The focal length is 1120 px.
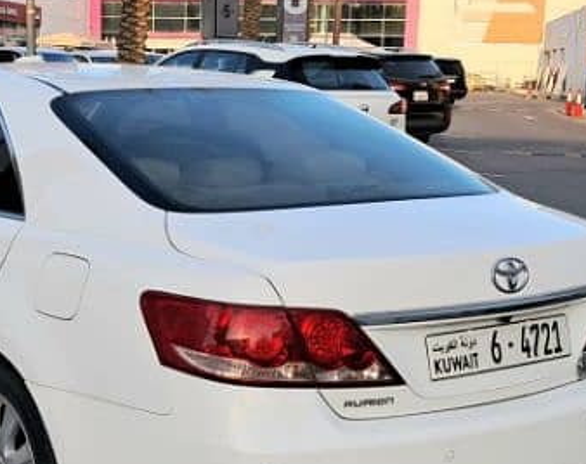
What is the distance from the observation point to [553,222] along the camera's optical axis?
3319 mm

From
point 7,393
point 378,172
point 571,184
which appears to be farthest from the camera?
point 571,184

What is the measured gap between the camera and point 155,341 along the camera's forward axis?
2.64m

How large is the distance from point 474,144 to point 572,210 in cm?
999

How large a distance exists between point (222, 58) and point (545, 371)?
10.8 metres

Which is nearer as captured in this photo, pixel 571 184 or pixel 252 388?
pixel 252 388

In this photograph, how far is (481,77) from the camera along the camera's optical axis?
2988 inches

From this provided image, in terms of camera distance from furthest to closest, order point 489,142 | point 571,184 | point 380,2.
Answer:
point 380,2 → point 489,142 → point 571,184

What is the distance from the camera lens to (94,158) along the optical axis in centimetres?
321

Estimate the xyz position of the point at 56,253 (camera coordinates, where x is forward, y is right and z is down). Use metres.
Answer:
(2.97, -0.64, 0.06)

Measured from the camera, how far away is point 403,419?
2717mm

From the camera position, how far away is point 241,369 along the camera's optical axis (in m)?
2.58

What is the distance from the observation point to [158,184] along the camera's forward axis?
3130 mm

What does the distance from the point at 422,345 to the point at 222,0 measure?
2223cm

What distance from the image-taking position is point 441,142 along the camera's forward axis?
2244cm

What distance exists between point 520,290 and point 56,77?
1774 mm

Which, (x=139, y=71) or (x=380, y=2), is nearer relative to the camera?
(x=139, y=71)

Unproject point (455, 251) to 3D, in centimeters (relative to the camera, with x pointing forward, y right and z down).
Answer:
(286, 40, 5)

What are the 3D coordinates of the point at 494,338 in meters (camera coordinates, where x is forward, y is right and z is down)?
(2.90, 0.51, 0.27)

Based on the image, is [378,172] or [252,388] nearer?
[252,388]

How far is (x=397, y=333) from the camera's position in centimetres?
272

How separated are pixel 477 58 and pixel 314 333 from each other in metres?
77.2

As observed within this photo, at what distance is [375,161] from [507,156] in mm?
15999
